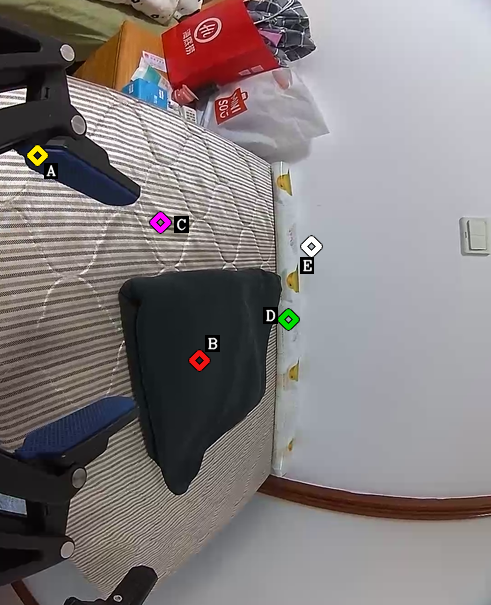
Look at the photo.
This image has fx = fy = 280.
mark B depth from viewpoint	0.343 m.
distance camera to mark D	0.707 m.
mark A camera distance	0.057 m.
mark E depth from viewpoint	0.711 m.
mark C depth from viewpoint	0.361 m.
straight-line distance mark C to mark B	0.192 m.
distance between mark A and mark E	0.701 m.
